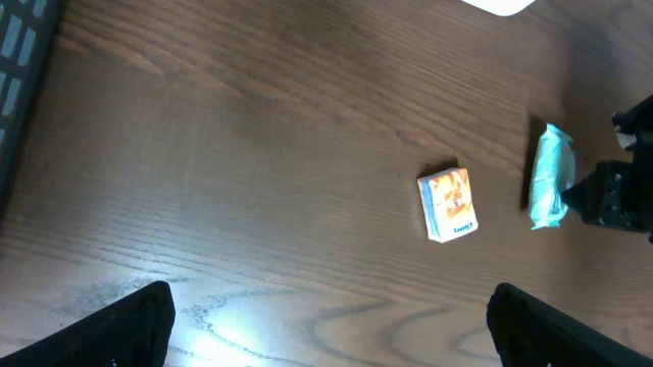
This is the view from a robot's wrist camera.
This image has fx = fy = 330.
open gripper how much for the orange box at (x=445, y=189)? Reply in plain English.
Answer: About 55 mm, judging by the image.
If I'm looking through this camera, how far away is the orange box at (x=445, y=189)? Reply in plain English.
Answer: It's roughly 362 mm from the lens.
